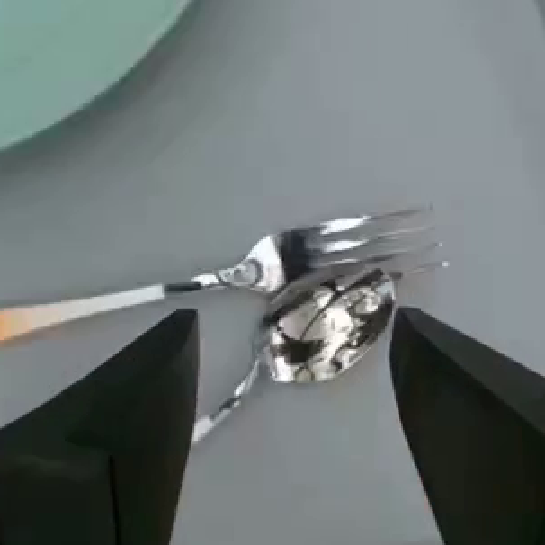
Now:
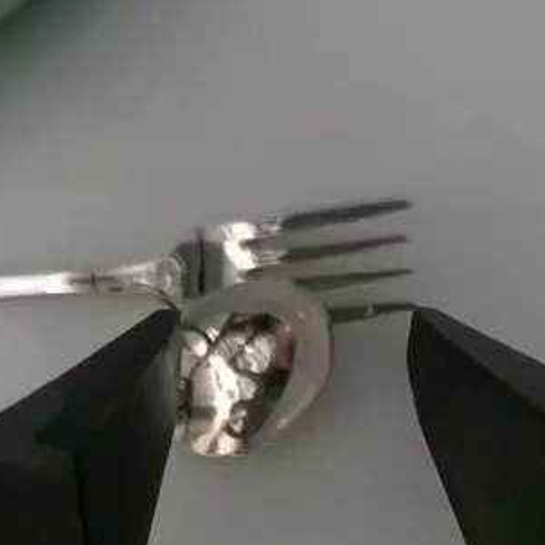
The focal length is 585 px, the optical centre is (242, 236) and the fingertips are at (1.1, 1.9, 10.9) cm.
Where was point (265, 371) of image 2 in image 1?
[376, 310]
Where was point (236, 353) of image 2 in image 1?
[356, 300]
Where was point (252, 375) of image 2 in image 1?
[363, 315]
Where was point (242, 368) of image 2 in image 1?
[357, 311]
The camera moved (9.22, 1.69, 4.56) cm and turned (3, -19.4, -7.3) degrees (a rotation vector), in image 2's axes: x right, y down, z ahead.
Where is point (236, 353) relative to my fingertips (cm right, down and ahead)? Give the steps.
Match in image 1: (356, 300)
Lens distortion: small
With the camera's turn undone = (356, 300) rotated by (-3, 19.4, 7.3) degrees = (574, 372)
Disparity in x = 574 - 236 = 338 px
Pixels from centre = 574 - 242 = 332 px
Depth = (focal length * move right - pixels from centre * move ahead) / disparity = (585 * 9.22 - 332 * 4.56) / 338 = (5393.7 - 1513.92) / 338 = 3879.78 / 338 = 11.5 cm
Right of the camera = (x - centre x) * depth / focal length = (236 - 242) * 11.5 / 585 = -0.1 cm
Down from the camera = (y - centre y) * depth / focal length = (353 - 236) * 11.5 / 585 = 2.3 cm
From the fingertips = (right, down, depth) - fingertips = (-0.1, 2.3, 11.5) - (1.1, 1.9, 10.9) = (-1.2, 0.4, 0.6) cm
Between the fingers? yes
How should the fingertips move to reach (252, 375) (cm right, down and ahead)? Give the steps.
Match in image 1: (363, 315)
Lens distortion: small
With the camera's turn undone = (363, 315) rotated by (-3, 19.4, 7.3) degrees = (581, 391)
Disparity in x = 581 - 252 = 329 px
Pixels from centre = 581 - 242 = 339 px
Depth = (focal length * move right - pixels from centre * move ahead) / disparity = (585 * 9.22 - 339 * 4.56) / 329 = (5393.7 - 1545.84) / 329 = 3847.86 / 329 = 11.7 cm
Right of the camera = (x - centre x) * depth / focal length = (252 - 242) * 11.7 / 585 = 0.2 cm
Down from the camera = (y - centre y) * depth / focal length = (375 - 236) * 11.7 / 585 = 2.8 cm
From the fingertips = (right, down, depth) - fingertips = (0.2, 2.8, 11.7) - (1.1, 1.9, 10.9) = (-0.9, 0.9, 0.8) cm
Between the fingers? maybe
